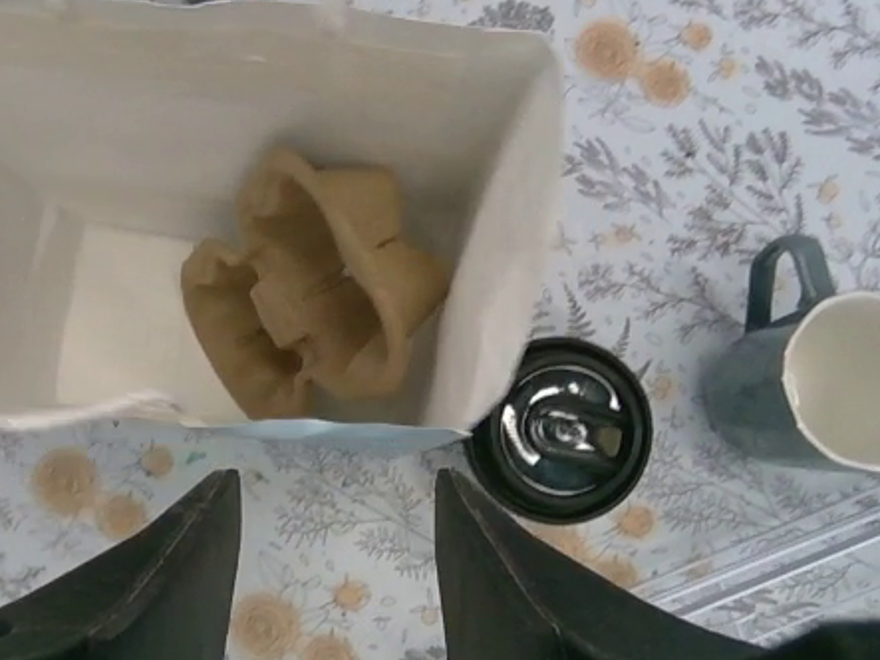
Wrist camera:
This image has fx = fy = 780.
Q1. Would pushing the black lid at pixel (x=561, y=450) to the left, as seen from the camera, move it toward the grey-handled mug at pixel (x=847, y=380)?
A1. no

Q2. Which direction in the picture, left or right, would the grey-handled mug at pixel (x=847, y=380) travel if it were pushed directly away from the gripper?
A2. right

